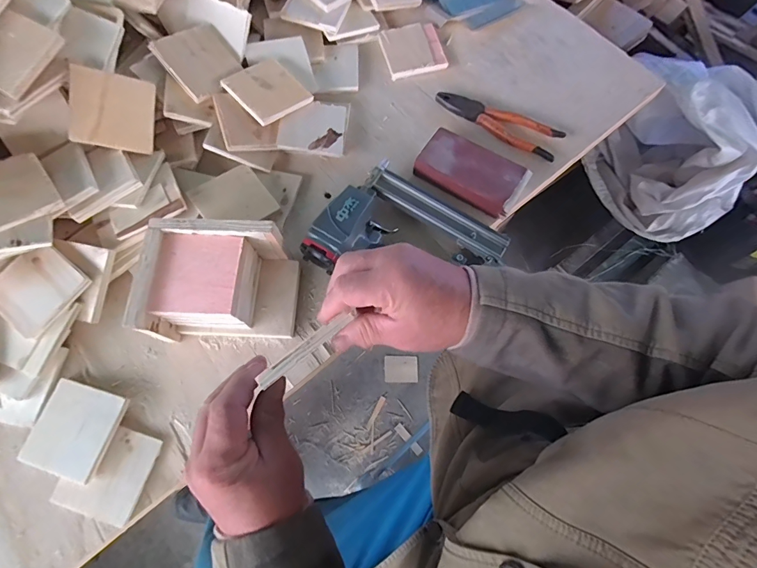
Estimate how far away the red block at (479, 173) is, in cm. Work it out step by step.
Edge pixels: (424, 146), (516, 198)
Actual size across the view ≈ 15.0 cm
Apparent size = √((516 - 424)² + (198 - 146)²) = 106 px
Focal length ≈ 380 px
Distance = focal length · actual size / apparent size = 380 · 15.0 / 106 = 53.8 cm
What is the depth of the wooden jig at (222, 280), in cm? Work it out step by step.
Edge pixels: (131, 280), (299, 280)
Actual size across the view ≈ 20.3 cm
Apparent size = 299 - 131 = 168 px
Distance = focal length · actual size / apparent size = 380 · 20.3 / 168 = 45.9 cm
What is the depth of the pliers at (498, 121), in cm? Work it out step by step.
Edge pixels: (443, 91), (554, 137)
Actual size across the view ≈ 18.4 cm
Apparent size = √((554 - 443)² + (137 - 91)²) = 120 px
Distance = focal length · actual size / apparent size = 380 · 18.4 / 120 = 58.3 cm
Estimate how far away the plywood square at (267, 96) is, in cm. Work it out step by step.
Edge pixels: (220, 81), (313, 100)
Actual size across the view ≈ 13.9 cm
Apparent size = √((313 - 220)² + (100 - 81)²) = 95 px
Distance = focal length · actual size / apparent size = 380 · 13.9 / 95 = 55.6 cm
